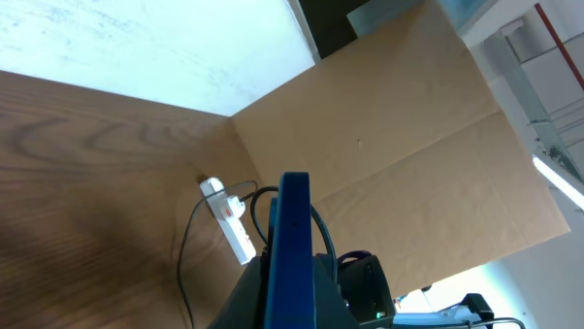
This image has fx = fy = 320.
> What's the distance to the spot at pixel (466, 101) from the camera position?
Approximately 0.934 m.
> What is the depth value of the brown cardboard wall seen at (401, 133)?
Approximately 0.990 m.
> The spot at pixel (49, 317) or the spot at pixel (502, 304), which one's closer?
The spot at pixel (49, 317).
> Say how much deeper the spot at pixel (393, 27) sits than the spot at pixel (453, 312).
Approximately 0.582 m.
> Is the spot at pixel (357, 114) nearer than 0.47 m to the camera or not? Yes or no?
No.
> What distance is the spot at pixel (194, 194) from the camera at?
Approximately 0.667 m.
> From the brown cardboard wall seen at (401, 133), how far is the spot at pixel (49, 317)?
Approximately 0.931 m.
